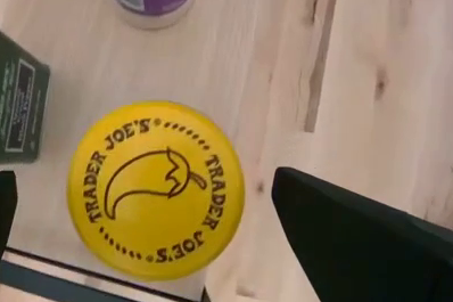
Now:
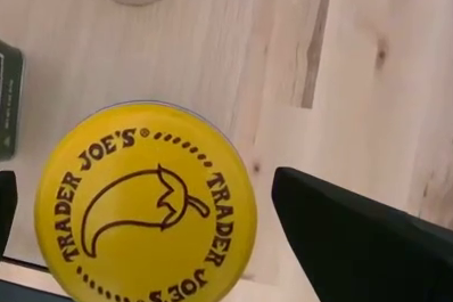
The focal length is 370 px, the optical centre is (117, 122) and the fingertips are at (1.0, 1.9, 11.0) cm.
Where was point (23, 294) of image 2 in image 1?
[40, 279]
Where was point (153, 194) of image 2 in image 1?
[162, 170]
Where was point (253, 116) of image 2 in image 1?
[258, 138]
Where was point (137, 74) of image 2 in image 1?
[150, 89]
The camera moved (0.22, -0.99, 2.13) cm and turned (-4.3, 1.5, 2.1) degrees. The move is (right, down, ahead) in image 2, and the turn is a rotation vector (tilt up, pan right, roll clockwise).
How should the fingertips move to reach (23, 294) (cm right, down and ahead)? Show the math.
In image 1: (40, 279)
Lens distortion: small
Without the rotation = (40, 279) rotated by (4.3, -1.5, -2.1) degrees = (37, 251)
Shift in y = 251 - 294 = -43 px
Pixels from centre = 251 - 122 = 129 px
Depth = (focal length · move down - pixels from centre · move ahead) / shift = (370 · (-0.99) - 129 · 2.13) / (-43) = (-366.3 - 274.77) / (-43) = -641.07 / (-43) = 14.9 cm
Right of the camera = (x - centre x) · depth / focal length = (23 - 117) · 14.9 / 370 = -3.8 cm
Down from the camera = (y - centre y) · depth / focal length = (294 - 122) · 14.9 / 370 = 6.9 cm
Offset = (right, down, depth) - fingertips = (-3.8, 6.9, 14.9) - (1.0, 1.9, 11.0) = (-4.8, 5.0, 3.9) cm
Between the fingers? no
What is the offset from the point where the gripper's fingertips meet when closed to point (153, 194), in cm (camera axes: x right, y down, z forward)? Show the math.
In image 1: (162, 170)
Lens distortion: small
Without the rotation = (162, 170) rotated by (4.3, -1.5, -2.1) degrees = (153, 140)
Shift in y = 140 - 194 = -54 px
Pixels from centre = 140 - 122 = 18 px
Depth = (focal length · move down - pixels from centre · move ahead) / shift = (370 · (-0.99) - 18 · 2.13) / (-54) = (-366.3 - 38.34) / (-54) = -404.64 / (-54) = 7.5 cm
Right of the camera = (x - centre x) · depth / focal length = (153 - 117) · 7.5 / 370 = 0.7 cm
Down from the camera = (y - centre y) · depth / focal length = (194 - 122) · 7.5 / 370 = 1.5 cm
Offset = (right, down, depth) - fingertips = (0.7, 1.5, 7.5) - (1.0, 1.9, 11.0) = (-0.3, -0.4, -3.5) cm
Between the fingers? maybe
